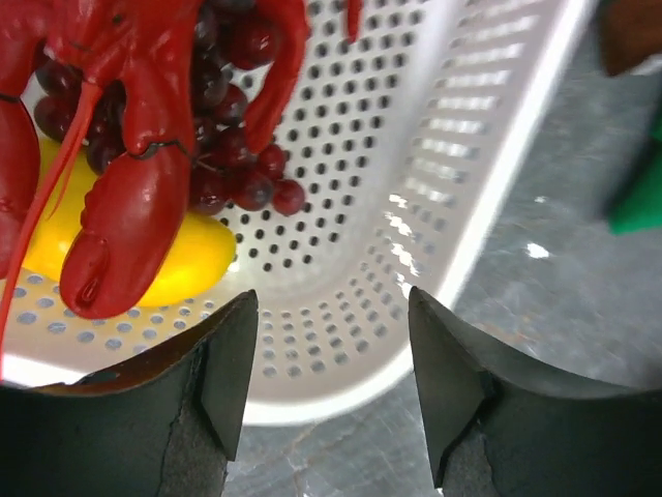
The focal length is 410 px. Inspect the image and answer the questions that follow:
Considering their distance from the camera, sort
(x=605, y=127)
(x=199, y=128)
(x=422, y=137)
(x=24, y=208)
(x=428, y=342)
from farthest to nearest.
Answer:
(x=605, y=127) > (x=422, y=137) > (x=199, y=128) > (x=24, y=208) > (x=428, y=342)

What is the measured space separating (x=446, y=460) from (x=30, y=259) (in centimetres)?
18.3

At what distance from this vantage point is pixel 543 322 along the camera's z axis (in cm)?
29.6

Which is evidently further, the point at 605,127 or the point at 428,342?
the point at 605,127

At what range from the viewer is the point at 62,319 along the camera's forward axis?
0.174m

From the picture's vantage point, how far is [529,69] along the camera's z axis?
0.162 metres

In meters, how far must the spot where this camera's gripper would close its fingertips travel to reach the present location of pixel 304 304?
0.100

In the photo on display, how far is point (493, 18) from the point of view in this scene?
0.190 metres

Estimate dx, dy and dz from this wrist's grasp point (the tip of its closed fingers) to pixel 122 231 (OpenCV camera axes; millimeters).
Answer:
(-80, -26, 3)

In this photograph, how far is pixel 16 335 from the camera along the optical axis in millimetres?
157

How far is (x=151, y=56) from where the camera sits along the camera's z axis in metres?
0.136

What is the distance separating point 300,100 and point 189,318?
0.132 metres

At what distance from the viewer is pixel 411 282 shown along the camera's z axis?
19.5 centimetres

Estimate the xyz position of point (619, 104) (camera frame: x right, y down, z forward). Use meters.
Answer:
(0.184, -0.095, 0.262)

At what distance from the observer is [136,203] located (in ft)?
0.492

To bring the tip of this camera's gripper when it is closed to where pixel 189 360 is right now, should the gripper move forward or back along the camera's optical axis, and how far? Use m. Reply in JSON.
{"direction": "back", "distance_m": 0.065}

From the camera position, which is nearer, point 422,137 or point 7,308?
point 7,308

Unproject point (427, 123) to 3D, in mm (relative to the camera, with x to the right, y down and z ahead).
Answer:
(50, -69, 222)

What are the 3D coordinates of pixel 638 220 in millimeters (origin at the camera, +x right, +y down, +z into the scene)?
(193, -19, 257)

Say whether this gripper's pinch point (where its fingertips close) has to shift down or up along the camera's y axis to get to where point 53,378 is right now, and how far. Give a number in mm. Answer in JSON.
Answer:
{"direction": "down", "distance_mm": 31}

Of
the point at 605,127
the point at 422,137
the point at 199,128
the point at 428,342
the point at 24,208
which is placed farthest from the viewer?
the point at 605,127

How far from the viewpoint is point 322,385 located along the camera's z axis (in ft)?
0.611

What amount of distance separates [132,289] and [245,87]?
121 millimetres

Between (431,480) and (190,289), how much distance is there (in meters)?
0.247

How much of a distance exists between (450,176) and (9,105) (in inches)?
6.87

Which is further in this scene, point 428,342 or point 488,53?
point 488,53

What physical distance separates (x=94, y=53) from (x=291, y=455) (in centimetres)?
26.6
